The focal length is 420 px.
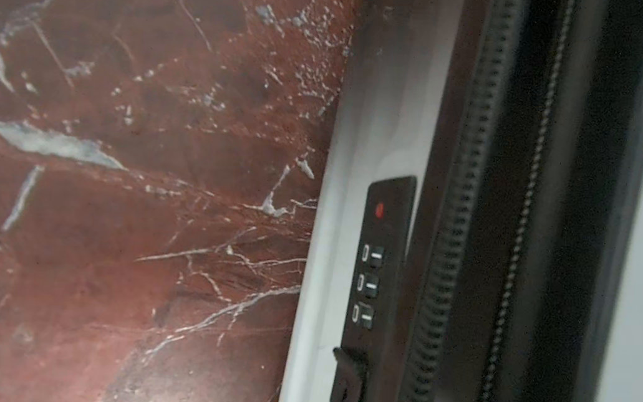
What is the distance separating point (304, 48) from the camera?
0.186m

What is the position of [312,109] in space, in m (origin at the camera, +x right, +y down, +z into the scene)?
(-0.003, -0.035, 0.186)

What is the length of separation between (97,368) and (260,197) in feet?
0.271

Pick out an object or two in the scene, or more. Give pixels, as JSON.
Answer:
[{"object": "combination lock", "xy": [367, 288]}]

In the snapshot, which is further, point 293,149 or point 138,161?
point 293,149

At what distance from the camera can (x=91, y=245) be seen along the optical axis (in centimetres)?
15.5

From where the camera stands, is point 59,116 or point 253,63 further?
point 253,63

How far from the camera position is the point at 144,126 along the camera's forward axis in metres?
0.163

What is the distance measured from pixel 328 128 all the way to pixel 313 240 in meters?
0.049

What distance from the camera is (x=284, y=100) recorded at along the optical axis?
7.18 inches

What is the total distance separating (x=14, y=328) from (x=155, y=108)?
0.083 m

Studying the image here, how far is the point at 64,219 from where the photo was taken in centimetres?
15.3

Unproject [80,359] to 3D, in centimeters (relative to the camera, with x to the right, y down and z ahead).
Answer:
(-8.4, 5.3, 15.2)

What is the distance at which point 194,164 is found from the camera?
0.553 ft

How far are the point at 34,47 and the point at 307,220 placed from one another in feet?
0.343

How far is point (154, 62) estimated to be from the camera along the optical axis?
0.542ft

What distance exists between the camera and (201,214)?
169 mm
